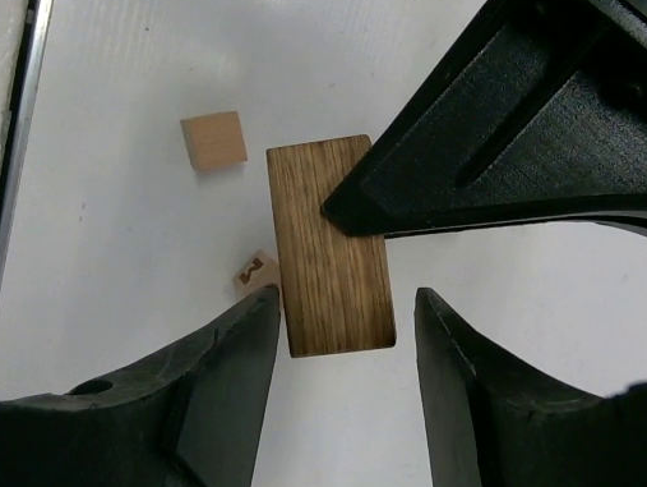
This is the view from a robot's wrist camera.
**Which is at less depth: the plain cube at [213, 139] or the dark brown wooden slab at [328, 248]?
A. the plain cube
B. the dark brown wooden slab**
B.

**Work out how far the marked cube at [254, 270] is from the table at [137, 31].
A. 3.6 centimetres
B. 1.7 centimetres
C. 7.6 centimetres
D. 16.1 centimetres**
D.

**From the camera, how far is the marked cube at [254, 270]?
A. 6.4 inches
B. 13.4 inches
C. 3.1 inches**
B.

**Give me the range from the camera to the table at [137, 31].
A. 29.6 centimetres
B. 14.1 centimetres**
A.

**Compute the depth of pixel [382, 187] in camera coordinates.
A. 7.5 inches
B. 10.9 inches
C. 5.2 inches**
C.

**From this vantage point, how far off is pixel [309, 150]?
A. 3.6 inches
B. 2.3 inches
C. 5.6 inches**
C.

